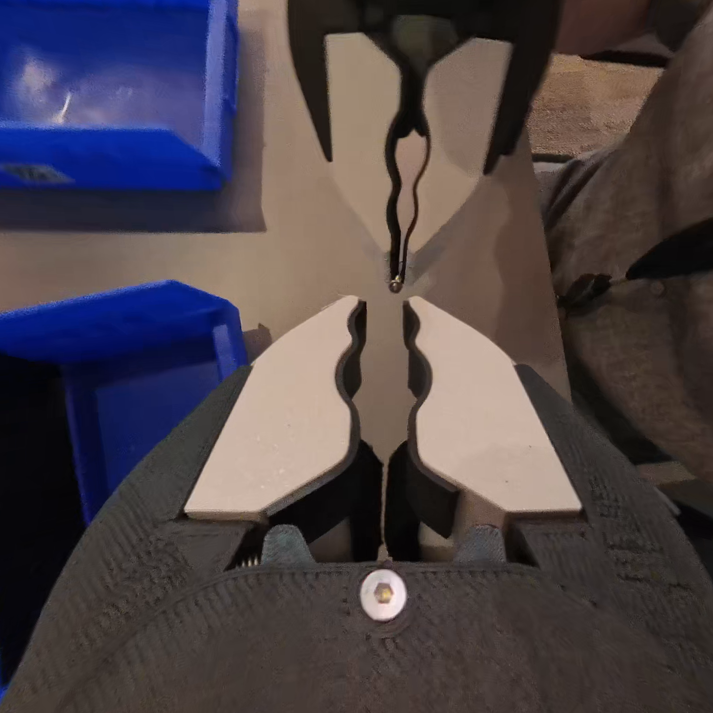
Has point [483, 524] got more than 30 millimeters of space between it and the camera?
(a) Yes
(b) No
(a)
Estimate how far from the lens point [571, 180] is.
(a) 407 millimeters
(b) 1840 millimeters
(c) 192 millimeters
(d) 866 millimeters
(a)
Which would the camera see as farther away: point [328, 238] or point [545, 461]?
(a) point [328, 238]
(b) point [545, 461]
(a)
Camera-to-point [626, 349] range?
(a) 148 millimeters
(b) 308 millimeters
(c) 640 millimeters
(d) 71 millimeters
(b)
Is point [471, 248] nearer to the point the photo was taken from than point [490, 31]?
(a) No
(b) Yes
(a)
